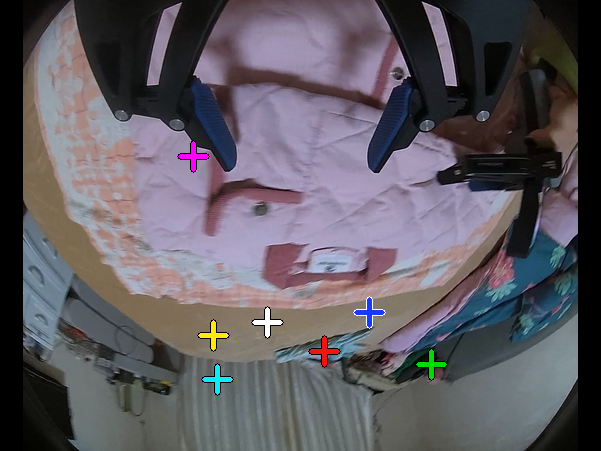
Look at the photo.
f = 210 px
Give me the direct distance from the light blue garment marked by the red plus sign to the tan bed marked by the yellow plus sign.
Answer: 54.2 centimeters
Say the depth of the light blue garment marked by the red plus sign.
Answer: 92.2 centimeters
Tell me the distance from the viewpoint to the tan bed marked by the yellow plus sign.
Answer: 72.8 centimeters
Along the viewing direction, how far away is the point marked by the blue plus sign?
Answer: 68.9 centimeters
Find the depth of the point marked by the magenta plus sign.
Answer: 17.2 centimeters
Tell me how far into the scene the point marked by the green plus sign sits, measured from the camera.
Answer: 143.1 centimeters
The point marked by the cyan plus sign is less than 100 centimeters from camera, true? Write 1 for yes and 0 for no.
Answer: 0
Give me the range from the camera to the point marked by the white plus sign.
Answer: 63.6 centimeters
